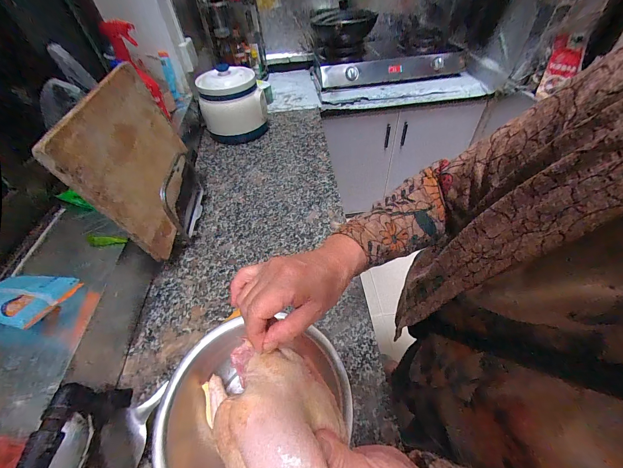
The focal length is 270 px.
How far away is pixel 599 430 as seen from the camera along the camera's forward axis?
163 millimetres

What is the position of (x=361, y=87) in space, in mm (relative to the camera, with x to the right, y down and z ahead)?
(235, -692, 1263)

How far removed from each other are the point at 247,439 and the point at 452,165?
33.5 cm

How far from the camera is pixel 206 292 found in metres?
0.611

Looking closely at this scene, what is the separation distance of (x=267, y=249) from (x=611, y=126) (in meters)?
0.603

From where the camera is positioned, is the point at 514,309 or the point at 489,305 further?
the point at 489,305

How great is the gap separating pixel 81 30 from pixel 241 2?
808 mm

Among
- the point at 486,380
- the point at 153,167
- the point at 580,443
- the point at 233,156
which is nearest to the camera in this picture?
the point at 580,443

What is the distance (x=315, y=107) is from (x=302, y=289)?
1.141 metres

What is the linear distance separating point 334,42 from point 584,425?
1516 mm

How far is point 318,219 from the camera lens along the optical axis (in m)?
0.739

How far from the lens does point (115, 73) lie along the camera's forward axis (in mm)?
570

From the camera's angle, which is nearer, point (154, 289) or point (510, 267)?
point (510, 267)

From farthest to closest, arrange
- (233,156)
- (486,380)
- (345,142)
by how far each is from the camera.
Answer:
(345,142) > (233,156) > (486,380)

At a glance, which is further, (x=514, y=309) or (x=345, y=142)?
(x=345, y=142)

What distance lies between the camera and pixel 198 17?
1202mm

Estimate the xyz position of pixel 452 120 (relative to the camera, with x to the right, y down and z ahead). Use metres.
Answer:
(0.686, -0.552, 1.300)

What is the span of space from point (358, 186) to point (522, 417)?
1351mm

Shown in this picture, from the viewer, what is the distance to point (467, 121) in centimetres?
131.7

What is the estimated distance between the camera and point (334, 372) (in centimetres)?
42.2

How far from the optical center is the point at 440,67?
1.240 m

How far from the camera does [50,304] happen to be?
16.80 inches

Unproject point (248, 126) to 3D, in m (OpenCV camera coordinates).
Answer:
(-0.241, -0.411, 1.027)
